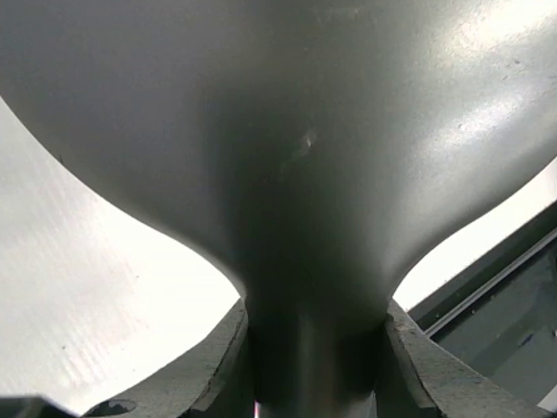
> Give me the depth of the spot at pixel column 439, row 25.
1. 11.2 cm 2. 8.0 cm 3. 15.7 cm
2
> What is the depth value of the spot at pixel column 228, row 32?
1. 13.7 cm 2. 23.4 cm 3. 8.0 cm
3
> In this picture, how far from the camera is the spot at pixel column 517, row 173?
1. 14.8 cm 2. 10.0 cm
2
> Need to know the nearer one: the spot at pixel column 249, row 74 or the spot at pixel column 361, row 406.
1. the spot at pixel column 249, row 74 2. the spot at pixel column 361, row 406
1
